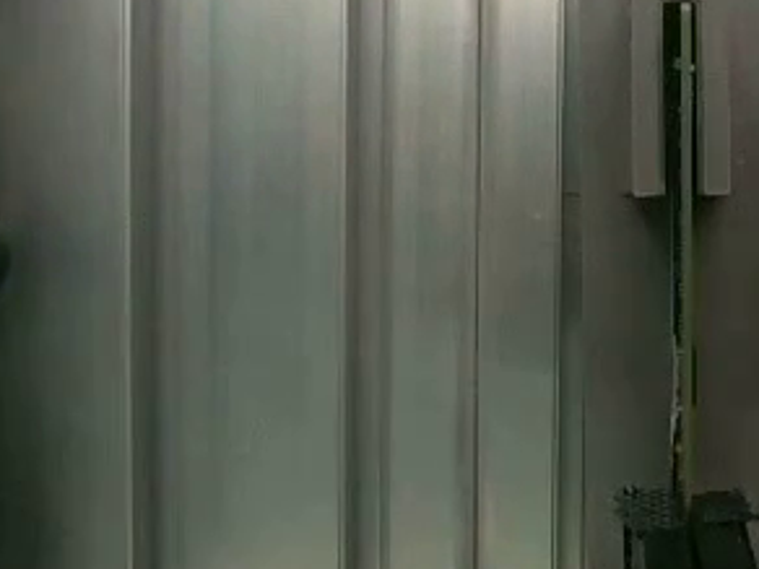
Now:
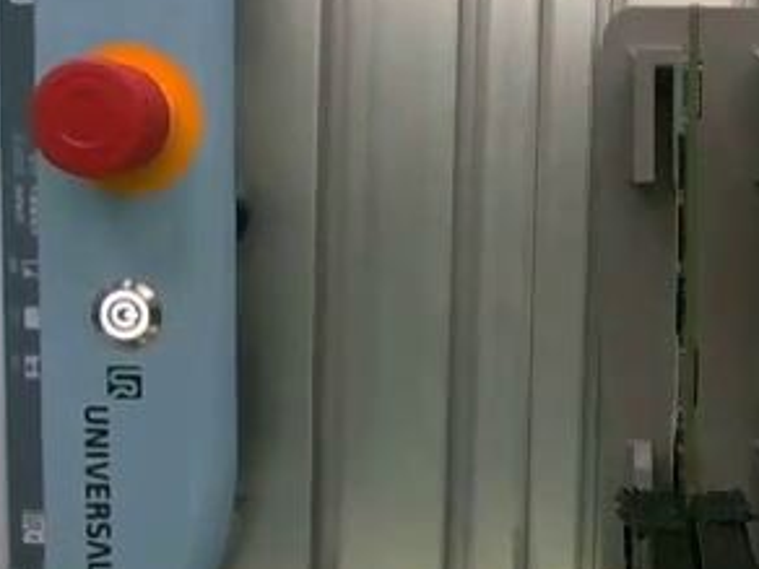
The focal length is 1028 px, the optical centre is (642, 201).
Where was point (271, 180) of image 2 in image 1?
[58, 200]
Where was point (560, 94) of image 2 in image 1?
[512, 57]
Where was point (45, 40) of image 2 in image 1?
out of view
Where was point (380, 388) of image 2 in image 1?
[238, 525]
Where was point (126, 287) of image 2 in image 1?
out of view
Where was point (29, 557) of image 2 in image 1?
out of view
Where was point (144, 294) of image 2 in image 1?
out of view
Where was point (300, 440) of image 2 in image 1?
out of view
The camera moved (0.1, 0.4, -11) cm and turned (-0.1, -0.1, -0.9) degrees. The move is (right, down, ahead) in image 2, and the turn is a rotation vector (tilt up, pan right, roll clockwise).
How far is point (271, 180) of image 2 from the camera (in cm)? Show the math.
Match in image 1: (58, 200)
Lens distortion: small
Without the rotation = (58, 200) rotated by (0.1, 0.1, 0.9) degrees = (60, 189)
Parallax in x = 60 - 271 = -211 px
Pixels from centre = 60 - 642 = -582 px
Depth = (focal length * move right - pixels from centre * move ahead) / parallax = (1028 * 0.1 - (-582) * (-11)) / (-211) = (102.8 - 6402) / (-211) = -6299.2 / (-211) = 29.9 cm
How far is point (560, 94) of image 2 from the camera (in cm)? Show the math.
Match in image 1: (512, 57)
Lens distortion: small
Without the rotation = (512, 57) rotated by (0.1, 0.1, 0.9) degrees = (516, 53)
Parallax in x = 516 - 560 = -44 px
Pixels from centre = 516 - 642 = -126 px
Depth = (focal length * move right - pixels from centre * move ahead) / parallax = (1028 * 0.1 - (-126) * (-11)) / (-44) = (102.8 - 1386) / (-44) = -1283.2 / (-44) = 29.2 cm
